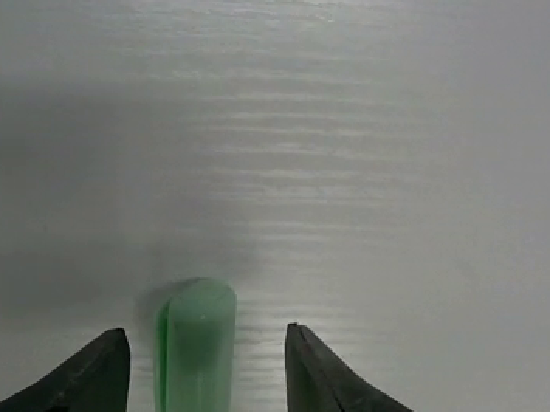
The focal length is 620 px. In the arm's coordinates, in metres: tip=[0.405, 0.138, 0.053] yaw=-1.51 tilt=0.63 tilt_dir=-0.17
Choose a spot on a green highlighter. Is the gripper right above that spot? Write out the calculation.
Green highlighter: pixel (195, 333)
Spot straight below the gripper: (200, 324)
Error right in the image: about -0.001 m
Error up in the image: about -0.003 m
Image right, in the arm's axes = (cos(yaw), sin(yaw)) = (cos(-1.51), sin(-1.51)) = (0.061, -0.998)
Image up, in the arm's axes = (-sin(yaw), cos(yaw)) = (0.998, 0.061)
Move = error right * image right + error up * image up = -0.001 * (0.061, -0.998) + (-0.003) * (0.998, 0.061) = (-0.003, 0.001) m
New position = tip + move = (0.405, 0.138) + (-0.003, 0.001) = (0.402, 0.139) m
Length of the move = sqrt((-0.003)^2 + 0.001^2) = 0.003 m
Lined up (within 0.02 m)? 0.003 < 0.02, so yes
